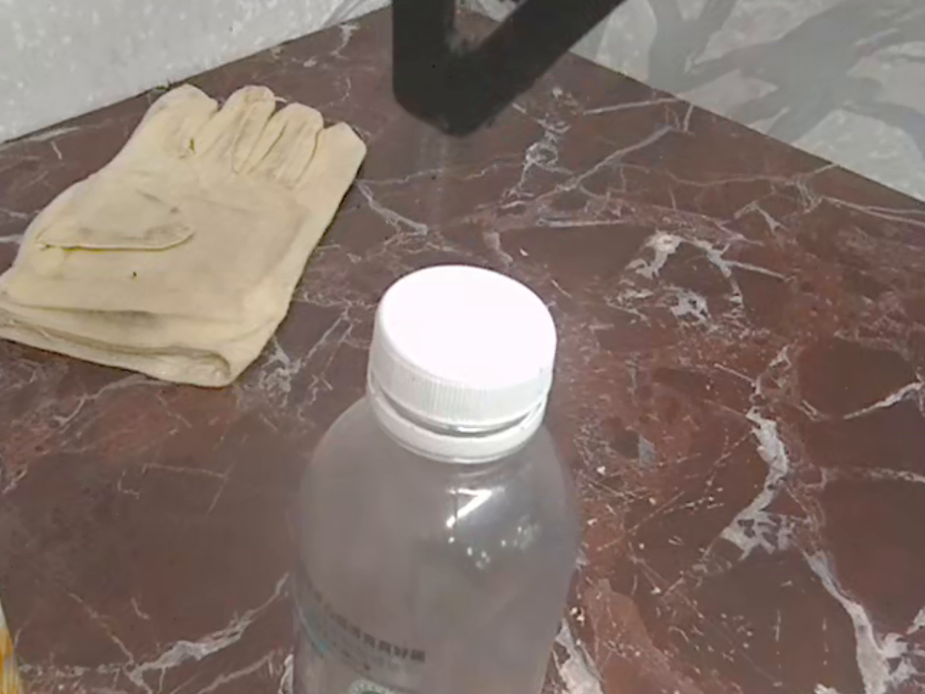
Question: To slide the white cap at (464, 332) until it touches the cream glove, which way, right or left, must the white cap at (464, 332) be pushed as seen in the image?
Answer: left

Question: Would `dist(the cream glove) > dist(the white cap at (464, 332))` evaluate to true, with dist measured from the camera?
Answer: yes

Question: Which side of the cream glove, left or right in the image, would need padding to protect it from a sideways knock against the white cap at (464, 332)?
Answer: right

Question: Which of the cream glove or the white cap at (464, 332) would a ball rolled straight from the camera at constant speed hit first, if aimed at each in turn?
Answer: the white cap

